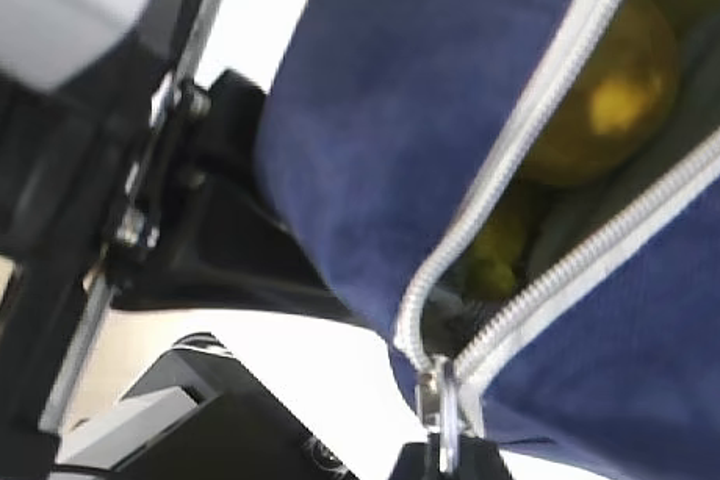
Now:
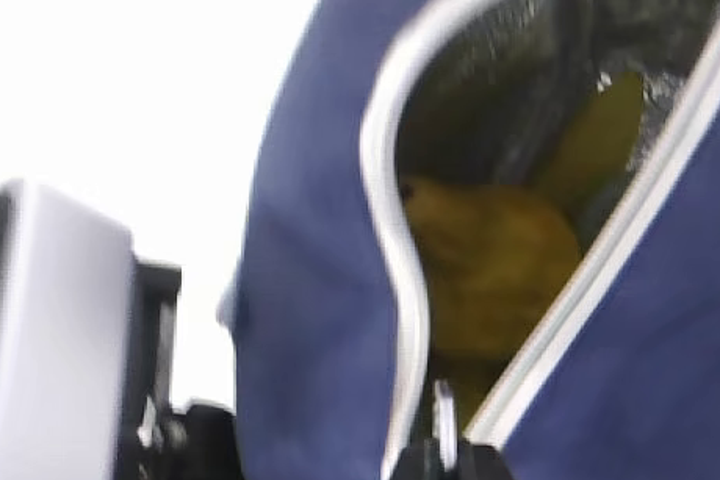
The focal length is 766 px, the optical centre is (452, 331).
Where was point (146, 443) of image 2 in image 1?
[160, 95]
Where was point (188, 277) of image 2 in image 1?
[219, 24]
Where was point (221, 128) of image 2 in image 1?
out of view
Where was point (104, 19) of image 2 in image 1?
out of view
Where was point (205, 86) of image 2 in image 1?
out of view
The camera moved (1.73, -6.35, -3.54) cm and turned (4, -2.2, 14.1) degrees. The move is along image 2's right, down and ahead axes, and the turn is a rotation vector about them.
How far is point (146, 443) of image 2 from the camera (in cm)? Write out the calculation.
In image 1: (160, 95)
Lens distortion: small
Without the rotation = (160, 95) rotated by (-4, 2.2, -14.1) degrees = (157, 227)
Parallax in y = 227 − 443 = -216 px
Pixels from centre = 227 − 331 = -104 px
Depth = (focal length × move down − pixels from centre × move ahead) / parallax = (766 × (-6.35) − (-104) × (-3.54)) / (-216) = (-4864.1 − 368.16) / (-216) = -5232.26 / (-216) = 24.2 cm
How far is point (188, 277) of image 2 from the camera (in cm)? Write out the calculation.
In image 1: (219, 24)
Lens distortion: small
Without the rotation = (219, 24) rotated by (-4, 2.2, -14.1) degrees = (197, 147)
Parallax in y = 147 − 277 = -130 px
Pixels from centre = 147 − 331 = -184 px
Depth = (focal length × move down − pixels from centre × move ahead) / parallax = (766 × (-6.35) − (-184) × (-3.54)) / (-130) = (-4864.1 − 651.36) / (-130) = -5515.46 / (-130) = 42.4 cm
